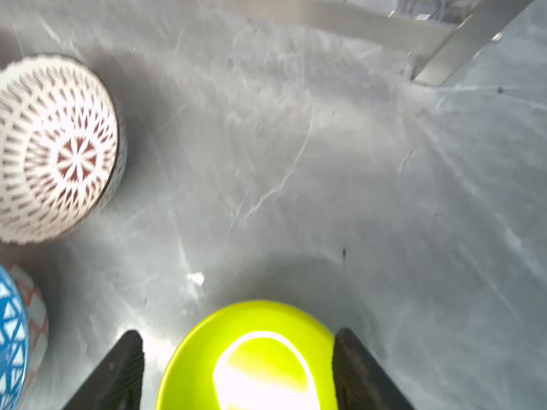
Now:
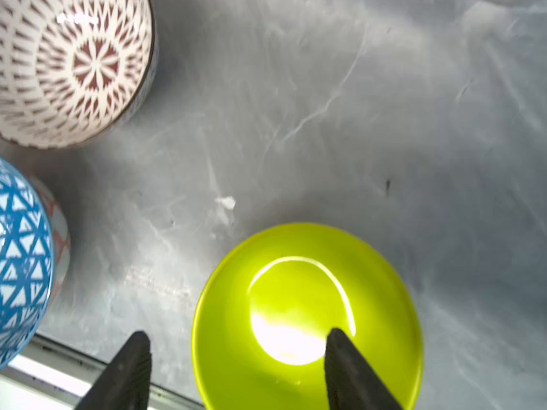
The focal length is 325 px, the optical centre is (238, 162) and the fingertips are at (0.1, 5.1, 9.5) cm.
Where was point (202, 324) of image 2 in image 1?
[166, 404]
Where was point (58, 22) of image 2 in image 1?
[44, 126]
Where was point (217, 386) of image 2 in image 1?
out of view
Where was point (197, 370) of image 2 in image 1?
out of view
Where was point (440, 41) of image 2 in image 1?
[379, 120]
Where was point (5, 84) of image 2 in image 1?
out of view
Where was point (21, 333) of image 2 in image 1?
out of view
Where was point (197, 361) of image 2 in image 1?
out of view
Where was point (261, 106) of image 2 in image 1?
[225, 186]
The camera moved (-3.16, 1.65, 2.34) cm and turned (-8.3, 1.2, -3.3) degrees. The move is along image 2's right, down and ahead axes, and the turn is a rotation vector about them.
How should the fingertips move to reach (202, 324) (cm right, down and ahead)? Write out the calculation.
In image 1: (166, 404)
Lens distortion: small
Corrected for the turn = (166, 404) rotated by (8.3, -1.2, 3.3) degrees = (154, 334)
Disparity in x = 154 - 202 = -48 px
Pixels from centre = 154 - 238 = -84 px
Depth = (focal length × move right - pixels from centre × move ahead) / disparity = (325 × (-3.16) - (-84) × 2.34) / (-48) = (-1027 - (-196.56)) / (-48) = -830.44 / (-48) = 17.3 cm
Right of the camera ≈ -1.9 cm
Down from the camera ≈ 8.1 cm
From the fingertips = (right, down, depth) - fingertips = (-1.9, 8.1, 17.3) - (0.1, 5.1, 9.5) = (-2.0, 3.0, 7.8) cm
Between the fingers? no
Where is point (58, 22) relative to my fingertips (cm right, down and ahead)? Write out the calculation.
In image 1: (44, 126)
Lens distortion: small, but non-square pixels can throw off triangulation
Estimated depth ≈ 22.4 cm
Right of the camera ≈ -12.4 cm
Down from the camera ≈ -9.0 cm
From the fingertips = (right, down, depth) - fingertips = (-12.4, -9.0, 22.4) - (0.1, 5.1, 9.5) = (-12.5, -14.1, 12.9) cm
Between the fingers? no
